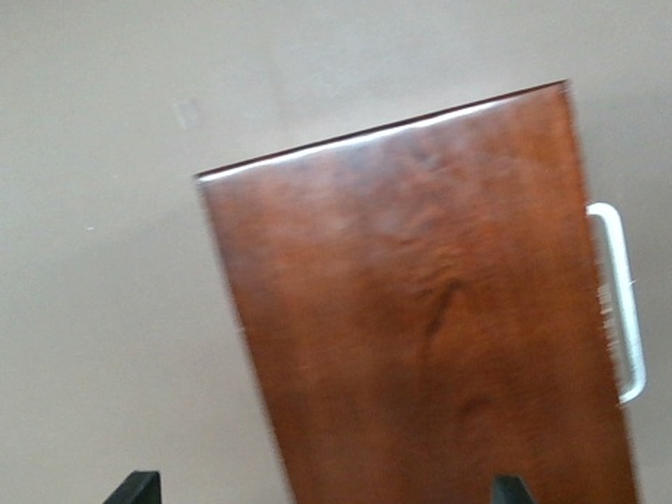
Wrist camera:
Checking point (655, 370) against point (423, 480), the farther from the camera turns out to be point (655, 370).
Straight-line distance, point (248, 407) to point (655, 370): 45.4 cm.
The depth of point (122, 93) is 59.9 cm.
Measured from the camera, the farther of point (197, 255) and point (264, 225) is point (197, 255).
The depth at point (248, 407) is 63.8 cm.
The z-distance from the camera to point (210, 271) is 61.9 cm.
Going straight from point (264, 225) to point (210, 271) covers 24.7 cm.
